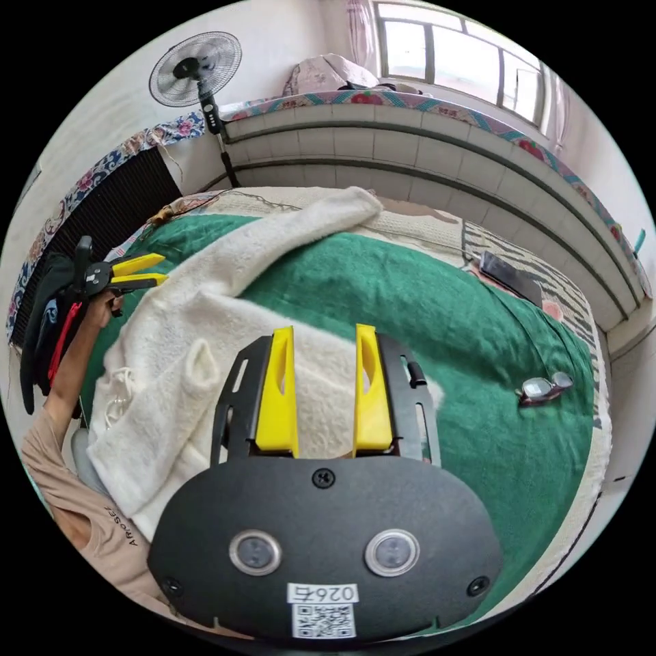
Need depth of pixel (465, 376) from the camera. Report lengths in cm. 22.9 cm
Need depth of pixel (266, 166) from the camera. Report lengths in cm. 94.2 cm
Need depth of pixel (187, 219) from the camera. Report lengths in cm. 50.6 cm
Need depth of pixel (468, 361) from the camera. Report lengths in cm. 23.4 cm
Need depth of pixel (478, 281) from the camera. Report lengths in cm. 28.0 cm
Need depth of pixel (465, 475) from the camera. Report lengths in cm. 16.7 cm
